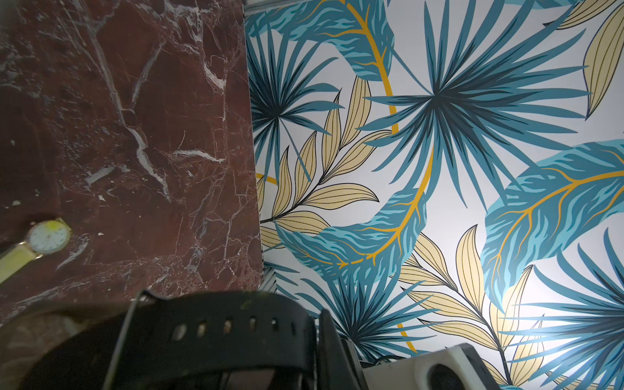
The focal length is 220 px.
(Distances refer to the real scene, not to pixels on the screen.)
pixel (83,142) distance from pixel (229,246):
32 cm
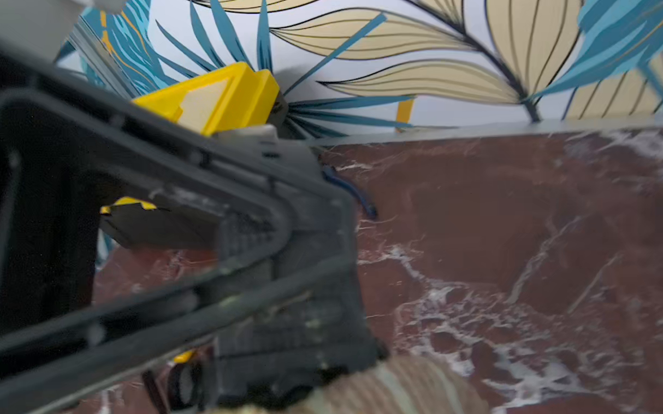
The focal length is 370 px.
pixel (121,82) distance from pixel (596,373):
80 cm
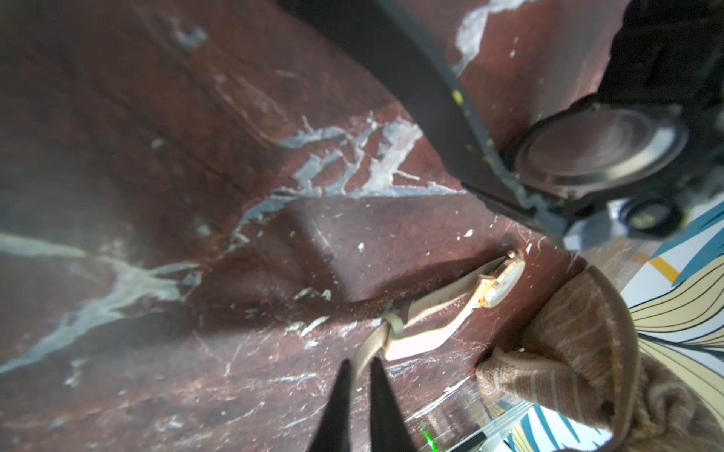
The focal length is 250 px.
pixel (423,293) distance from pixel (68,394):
12 cm
